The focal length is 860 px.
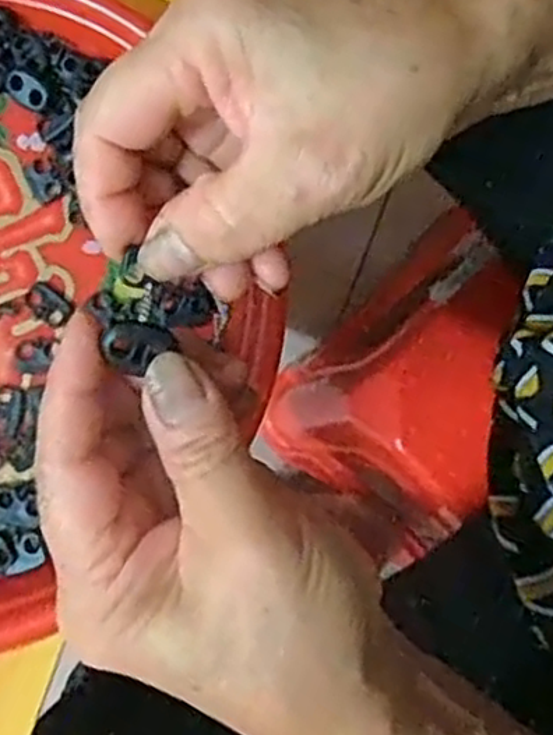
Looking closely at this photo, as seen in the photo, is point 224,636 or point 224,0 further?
point 224,636

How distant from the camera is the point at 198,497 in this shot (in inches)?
8.92

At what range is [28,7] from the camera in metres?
0.302

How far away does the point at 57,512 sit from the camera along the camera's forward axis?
0.733 ft

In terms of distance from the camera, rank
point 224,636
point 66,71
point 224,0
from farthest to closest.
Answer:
point 66,71 > point 224,636 > point 224,0

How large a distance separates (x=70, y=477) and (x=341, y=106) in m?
0.115

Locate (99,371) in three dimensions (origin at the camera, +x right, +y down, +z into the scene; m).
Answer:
(-0.047, 0.001, 0.228)

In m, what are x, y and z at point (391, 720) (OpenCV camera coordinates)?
(0.027, 0.086, 0.243)

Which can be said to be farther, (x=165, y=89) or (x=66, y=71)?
(x=66, y=71)

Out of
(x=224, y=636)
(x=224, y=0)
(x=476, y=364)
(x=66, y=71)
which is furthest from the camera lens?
(x=476, y=364)

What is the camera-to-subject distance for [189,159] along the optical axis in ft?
0.790

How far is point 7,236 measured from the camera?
31.4cm

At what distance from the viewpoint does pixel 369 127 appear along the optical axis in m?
0.199

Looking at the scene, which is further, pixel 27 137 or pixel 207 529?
pixel 27 137

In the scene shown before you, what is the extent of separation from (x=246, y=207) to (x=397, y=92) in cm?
4.5

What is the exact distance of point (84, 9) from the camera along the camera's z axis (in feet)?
0.984

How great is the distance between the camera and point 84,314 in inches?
9.09

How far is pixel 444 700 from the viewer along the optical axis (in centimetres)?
27.0

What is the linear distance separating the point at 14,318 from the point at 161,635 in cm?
13.9

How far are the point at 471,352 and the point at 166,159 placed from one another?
0.331 metres

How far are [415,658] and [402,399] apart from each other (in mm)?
292

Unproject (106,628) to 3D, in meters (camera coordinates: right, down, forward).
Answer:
(-0.042, 0.062, 0.222)

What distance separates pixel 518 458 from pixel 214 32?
248mm
